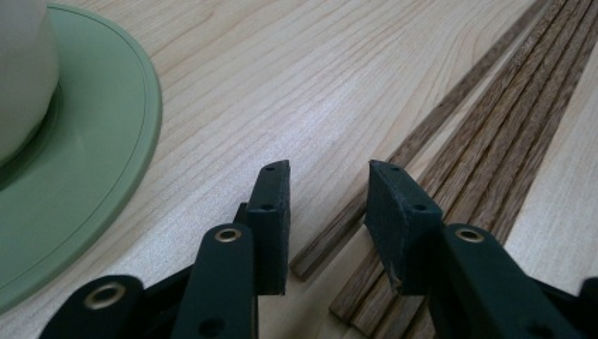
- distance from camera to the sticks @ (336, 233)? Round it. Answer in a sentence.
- From the lens, the sticks @ (336, 233) is about 4 inches away.
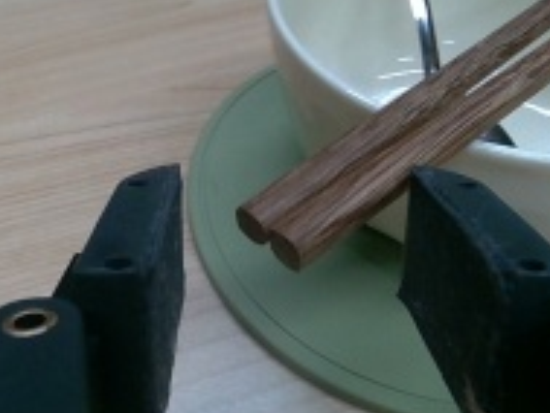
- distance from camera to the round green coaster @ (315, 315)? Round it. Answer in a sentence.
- From the lens, the round green coaster @ (315, 315) is about 7 inches away.
